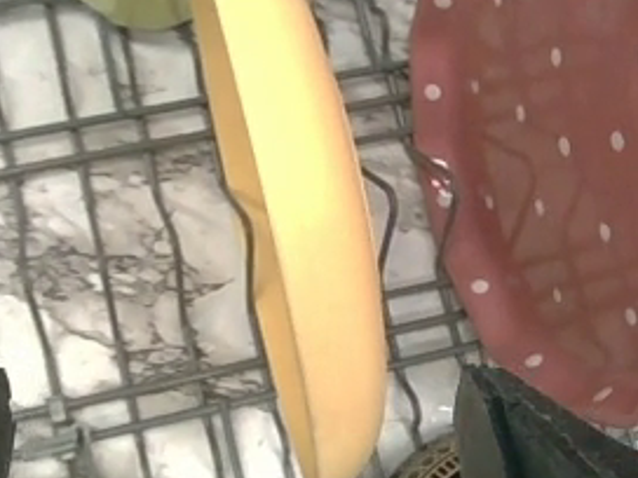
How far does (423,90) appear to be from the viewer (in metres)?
0.407

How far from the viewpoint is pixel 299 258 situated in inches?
8.36

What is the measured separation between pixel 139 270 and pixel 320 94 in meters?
0.193

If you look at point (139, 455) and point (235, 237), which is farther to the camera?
point (235, 237)

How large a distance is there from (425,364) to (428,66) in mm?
130

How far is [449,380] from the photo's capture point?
0.408 m

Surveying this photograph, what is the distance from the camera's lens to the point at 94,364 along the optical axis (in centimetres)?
38.1

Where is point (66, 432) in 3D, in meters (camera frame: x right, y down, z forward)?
(-0.102, 0.079, 0.366)

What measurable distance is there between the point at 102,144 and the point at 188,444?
0.135 m

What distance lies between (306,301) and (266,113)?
4.4 cm

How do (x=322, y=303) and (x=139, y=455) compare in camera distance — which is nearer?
(x=322, y=303)

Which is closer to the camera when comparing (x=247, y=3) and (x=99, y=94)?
(x=247, y=3)

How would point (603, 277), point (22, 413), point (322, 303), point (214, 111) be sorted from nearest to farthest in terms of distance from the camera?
1. point (322, 303)
2. point (603, 277)
3. point (22, 413)
4. point (214, 111)

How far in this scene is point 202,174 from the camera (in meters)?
0.406

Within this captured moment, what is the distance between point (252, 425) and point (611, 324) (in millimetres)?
155

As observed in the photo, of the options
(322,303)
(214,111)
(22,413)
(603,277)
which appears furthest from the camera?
(214,111)

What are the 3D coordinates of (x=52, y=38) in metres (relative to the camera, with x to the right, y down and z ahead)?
(-0.117, -0.088, 0.400)

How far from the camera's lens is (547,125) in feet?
1.101

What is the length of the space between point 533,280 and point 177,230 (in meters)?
0.151

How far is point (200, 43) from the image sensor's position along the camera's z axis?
0.392m

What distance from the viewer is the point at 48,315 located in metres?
0.382

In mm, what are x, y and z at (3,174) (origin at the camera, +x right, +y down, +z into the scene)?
(-133, -27, 382)

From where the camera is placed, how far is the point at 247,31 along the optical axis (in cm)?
21.8
